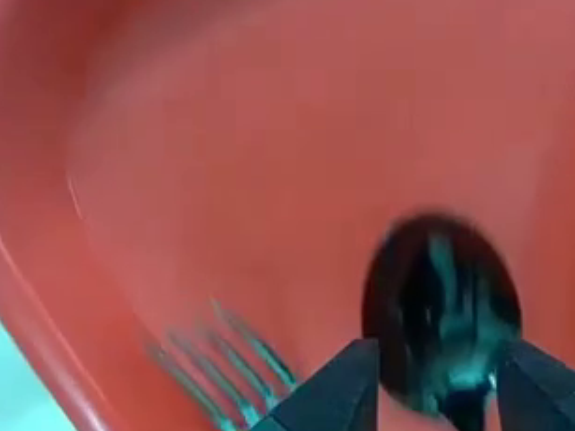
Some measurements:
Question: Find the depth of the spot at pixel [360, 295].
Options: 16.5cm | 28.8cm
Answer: 16.5cm

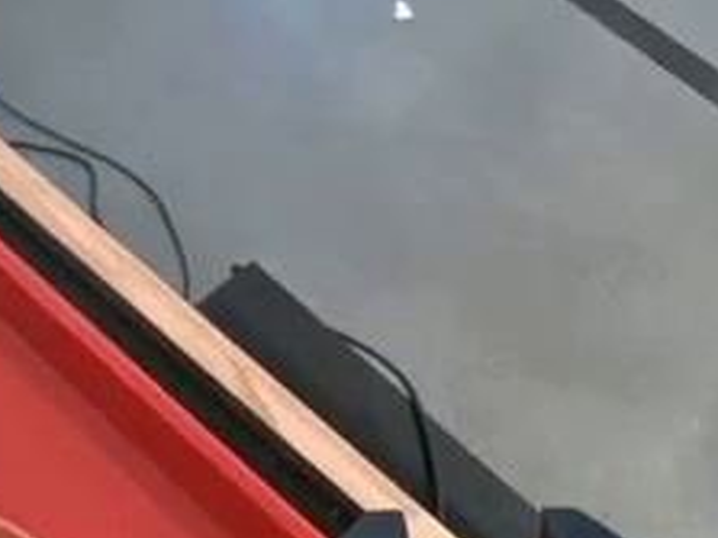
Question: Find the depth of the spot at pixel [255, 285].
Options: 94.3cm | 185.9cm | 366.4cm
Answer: 94.3cm

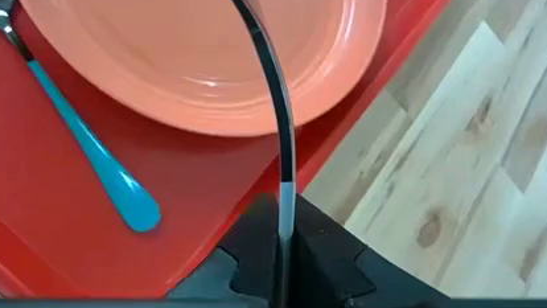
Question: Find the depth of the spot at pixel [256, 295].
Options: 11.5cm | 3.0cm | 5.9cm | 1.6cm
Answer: 5.9cm

